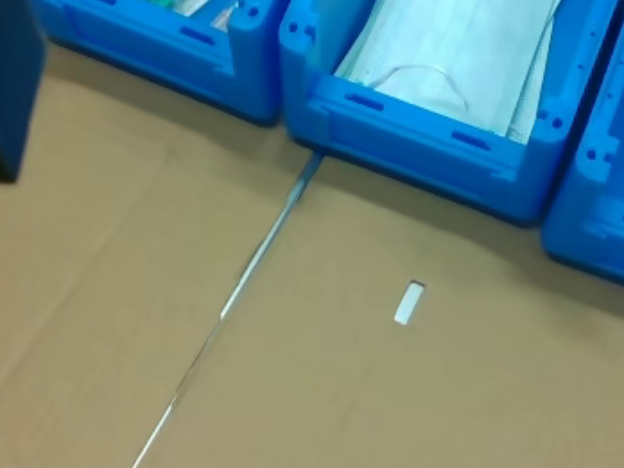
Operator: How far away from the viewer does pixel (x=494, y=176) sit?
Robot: 56 cm
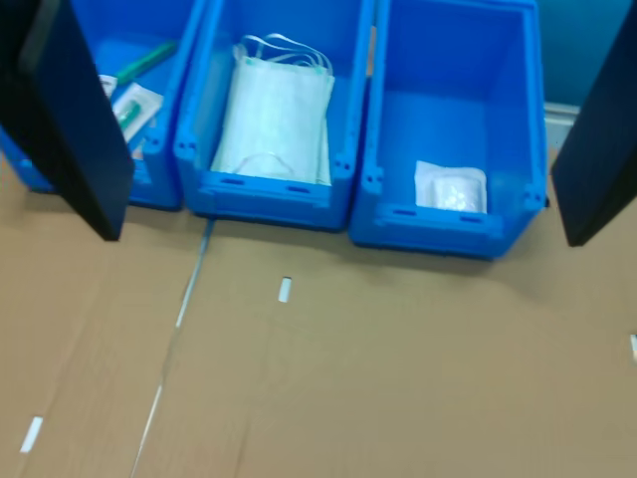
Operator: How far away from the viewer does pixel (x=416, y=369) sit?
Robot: 52 cm
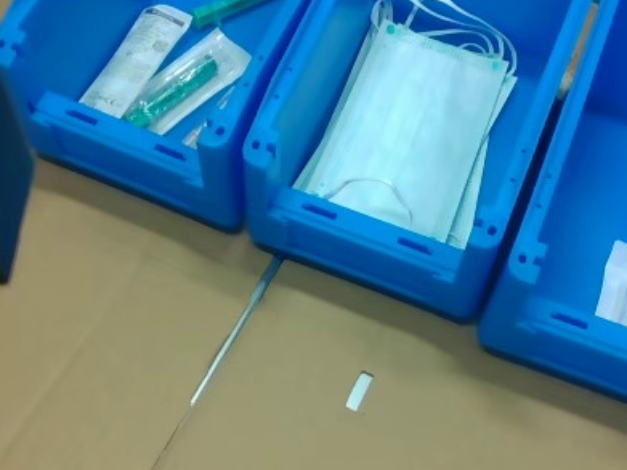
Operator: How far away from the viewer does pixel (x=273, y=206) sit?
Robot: 58 cm
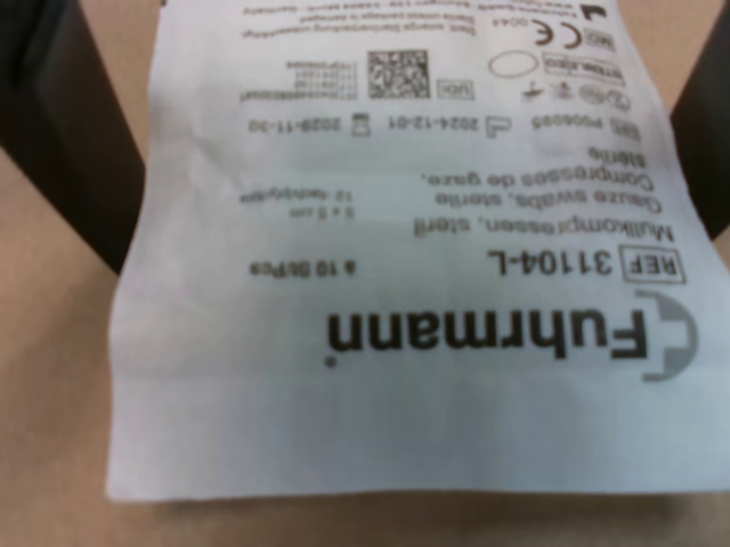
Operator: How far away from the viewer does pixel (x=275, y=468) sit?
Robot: 8 cm
